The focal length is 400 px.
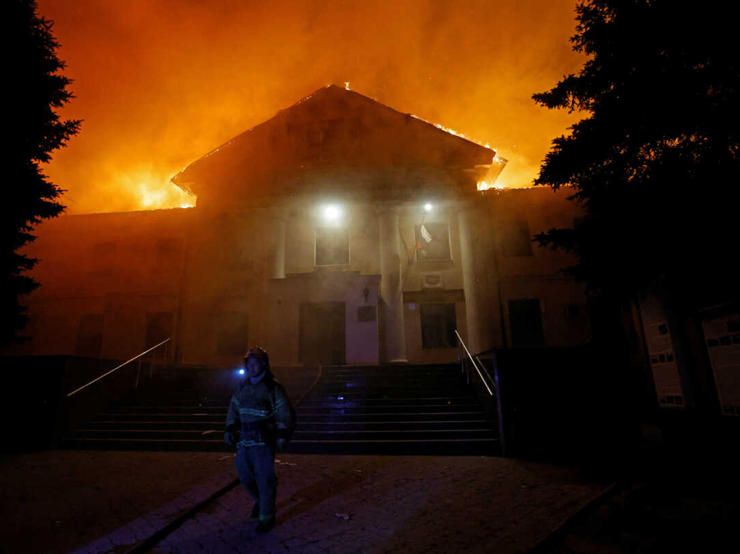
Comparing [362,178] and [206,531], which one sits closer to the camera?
[206,531]

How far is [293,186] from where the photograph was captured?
1630cm

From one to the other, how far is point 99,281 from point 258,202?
8.18 m

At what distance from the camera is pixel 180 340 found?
16.0m

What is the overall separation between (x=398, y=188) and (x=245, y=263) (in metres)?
7.16

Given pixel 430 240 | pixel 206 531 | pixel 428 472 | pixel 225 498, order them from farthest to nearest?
pixel 430 240, pixel 428 472, pixel 225 498, pixel 206 531

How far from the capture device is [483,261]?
15802 mm

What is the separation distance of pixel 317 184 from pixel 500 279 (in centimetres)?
824

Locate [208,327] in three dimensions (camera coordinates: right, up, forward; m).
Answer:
(-6.65, -2.08, 16.18)

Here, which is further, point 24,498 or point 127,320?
point 127,320

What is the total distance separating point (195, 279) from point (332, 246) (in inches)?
236

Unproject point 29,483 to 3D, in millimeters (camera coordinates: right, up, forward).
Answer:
(-5139, -3110, 5820)

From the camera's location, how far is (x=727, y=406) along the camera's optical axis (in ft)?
21.1

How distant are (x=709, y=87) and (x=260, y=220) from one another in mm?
13886

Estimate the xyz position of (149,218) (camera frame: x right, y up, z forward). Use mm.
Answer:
(-9987, 2643, 17652)

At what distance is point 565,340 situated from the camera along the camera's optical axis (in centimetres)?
1507

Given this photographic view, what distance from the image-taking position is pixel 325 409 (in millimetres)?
9624

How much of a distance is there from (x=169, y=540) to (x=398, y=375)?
27.5 feet

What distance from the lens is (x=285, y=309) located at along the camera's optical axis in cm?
1502

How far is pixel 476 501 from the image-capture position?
497 cm

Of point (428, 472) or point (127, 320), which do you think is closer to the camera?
point (428, 472)

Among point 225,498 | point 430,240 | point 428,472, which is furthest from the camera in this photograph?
point 430,240

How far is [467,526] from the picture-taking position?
13.7ft
